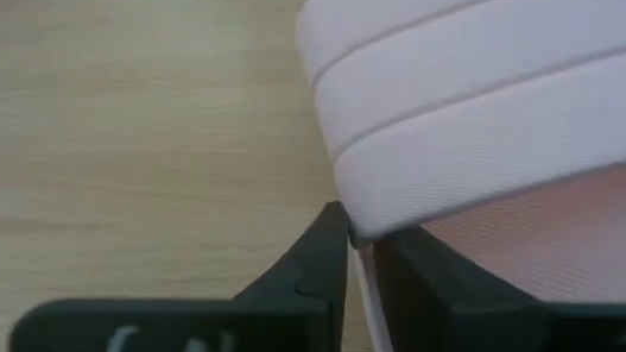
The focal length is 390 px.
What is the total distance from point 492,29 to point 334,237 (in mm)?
67

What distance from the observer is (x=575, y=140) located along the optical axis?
3.55 inches

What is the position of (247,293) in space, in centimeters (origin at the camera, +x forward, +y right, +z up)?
(6.4, -1.1, -1.9)

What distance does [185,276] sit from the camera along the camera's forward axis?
5.78 inches

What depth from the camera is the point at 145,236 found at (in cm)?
15.5

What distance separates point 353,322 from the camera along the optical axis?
5.31 inches

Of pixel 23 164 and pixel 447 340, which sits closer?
pixel 447 340

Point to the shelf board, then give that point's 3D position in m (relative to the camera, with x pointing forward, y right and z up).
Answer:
(121, 133), at (0.179, -0.087, 0.019)

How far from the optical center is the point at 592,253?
0.112 m

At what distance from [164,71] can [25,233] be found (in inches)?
3.68

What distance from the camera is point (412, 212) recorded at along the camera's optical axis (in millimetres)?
92

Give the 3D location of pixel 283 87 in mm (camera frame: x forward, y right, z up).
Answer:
(186, -14, 43)

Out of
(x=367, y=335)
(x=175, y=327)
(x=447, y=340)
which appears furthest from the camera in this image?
(x=367, y=335)

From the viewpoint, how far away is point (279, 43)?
19.9 centimetres

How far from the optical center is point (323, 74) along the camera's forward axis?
110 mm

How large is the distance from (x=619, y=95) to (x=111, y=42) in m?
0.221

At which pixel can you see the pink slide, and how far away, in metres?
(418,151), 0.094 metres

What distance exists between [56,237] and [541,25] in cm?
18.3
